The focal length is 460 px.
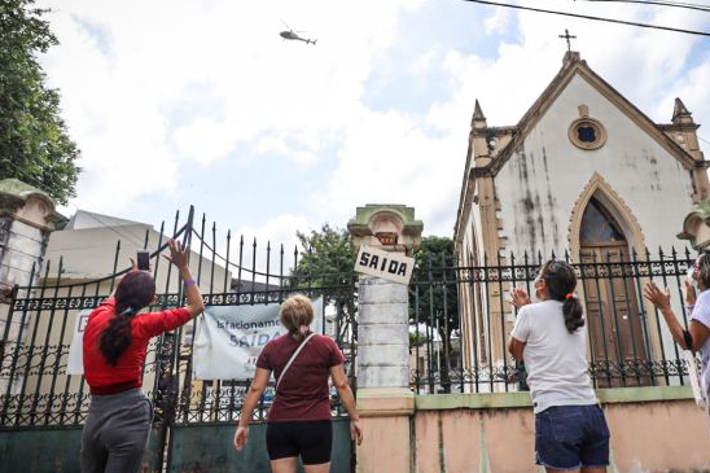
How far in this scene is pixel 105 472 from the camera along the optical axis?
2.83 metres

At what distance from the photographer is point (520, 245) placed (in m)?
11.1

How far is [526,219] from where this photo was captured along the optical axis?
11391 mm

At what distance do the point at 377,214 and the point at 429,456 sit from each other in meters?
3.07

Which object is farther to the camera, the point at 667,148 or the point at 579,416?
the point at 667,148

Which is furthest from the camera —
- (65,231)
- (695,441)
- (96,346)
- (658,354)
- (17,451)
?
(65,231)

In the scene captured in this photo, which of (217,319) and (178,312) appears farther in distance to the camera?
(217,319)

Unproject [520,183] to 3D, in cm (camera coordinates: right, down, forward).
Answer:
(437, -138, 1175)

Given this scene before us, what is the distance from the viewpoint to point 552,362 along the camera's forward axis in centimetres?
260

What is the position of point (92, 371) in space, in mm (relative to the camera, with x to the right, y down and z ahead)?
(-1564, 827, 3009)

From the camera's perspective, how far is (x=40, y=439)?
6329mm

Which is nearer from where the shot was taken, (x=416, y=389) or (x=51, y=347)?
(x=416, y=389)

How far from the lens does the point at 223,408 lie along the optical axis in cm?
626

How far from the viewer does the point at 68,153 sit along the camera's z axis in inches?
568

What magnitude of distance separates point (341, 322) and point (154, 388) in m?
2.51

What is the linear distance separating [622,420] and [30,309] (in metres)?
8.00

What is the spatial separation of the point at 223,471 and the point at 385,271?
316 centimetres

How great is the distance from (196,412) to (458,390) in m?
3.40

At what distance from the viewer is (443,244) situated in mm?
27326

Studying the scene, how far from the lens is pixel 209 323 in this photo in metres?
6.41

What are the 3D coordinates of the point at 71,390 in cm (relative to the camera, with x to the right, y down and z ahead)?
(-641, 359, 1146)

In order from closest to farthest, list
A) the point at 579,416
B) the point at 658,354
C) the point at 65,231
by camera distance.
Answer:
the point at 579,416 → the point at 658,354 → the point at 65,231

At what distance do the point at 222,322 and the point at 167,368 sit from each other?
1163 mm
